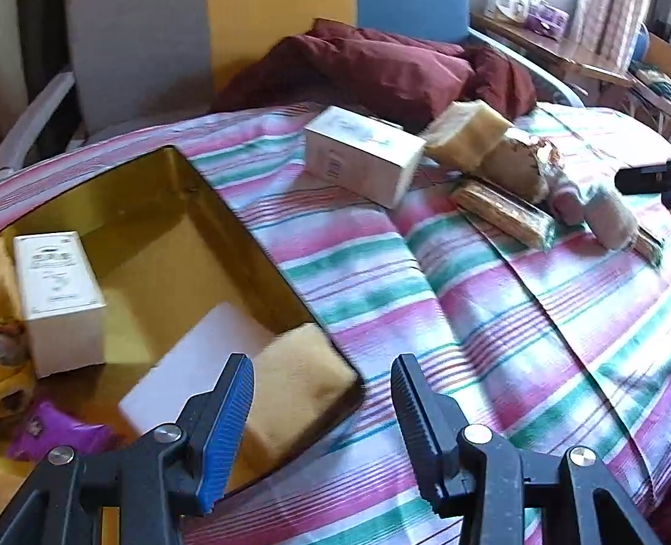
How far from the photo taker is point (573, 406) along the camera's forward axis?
0.21 m

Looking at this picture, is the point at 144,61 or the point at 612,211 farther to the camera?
the point at 144,61

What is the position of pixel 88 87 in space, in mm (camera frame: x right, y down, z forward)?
(-630, -472, 708)

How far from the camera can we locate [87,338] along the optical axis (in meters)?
0.19

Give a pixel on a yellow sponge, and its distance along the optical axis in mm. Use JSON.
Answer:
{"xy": [462, 129], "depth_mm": 313}

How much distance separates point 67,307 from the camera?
17.2cm

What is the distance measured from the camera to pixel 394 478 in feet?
0.60

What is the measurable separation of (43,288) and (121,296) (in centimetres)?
8.0

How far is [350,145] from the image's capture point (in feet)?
0.99

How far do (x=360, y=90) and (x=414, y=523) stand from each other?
0.43m

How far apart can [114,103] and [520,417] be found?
103.0cm

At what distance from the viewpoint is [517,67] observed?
1.439 ft

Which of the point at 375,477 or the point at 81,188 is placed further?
the point at 81,188

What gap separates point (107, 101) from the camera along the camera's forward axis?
750 mm

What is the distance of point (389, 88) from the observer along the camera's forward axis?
38.9cm

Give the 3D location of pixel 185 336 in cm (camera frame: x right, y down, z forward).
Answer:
(-8.7, 3.8, 20.3)

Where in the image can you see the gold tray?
(185, 180)

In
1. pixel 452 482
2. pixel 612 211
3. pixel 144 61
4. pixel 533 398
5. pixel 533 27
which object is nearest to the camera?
pixel 452 482

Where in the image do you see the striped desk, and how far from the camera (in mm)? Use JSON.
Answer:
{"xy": [511, 326], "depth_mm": 250}

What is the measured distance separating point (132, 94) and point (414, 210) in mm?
831
